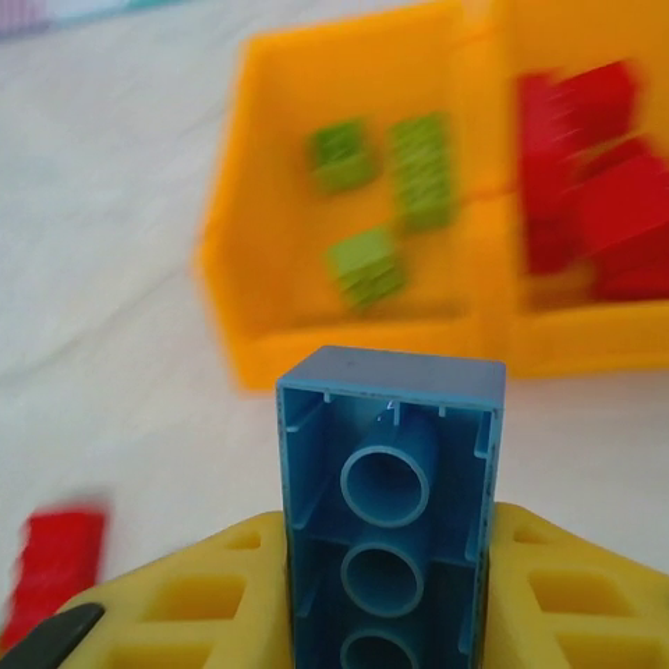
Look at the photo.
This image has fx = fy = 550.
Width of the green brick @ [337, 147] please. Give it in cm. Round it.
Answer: 3
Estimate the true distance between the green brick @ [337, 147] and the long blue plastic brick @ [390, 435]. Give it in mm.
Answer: 271
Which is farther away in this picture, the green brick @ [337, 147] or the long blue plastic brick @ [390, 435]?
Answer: green brick
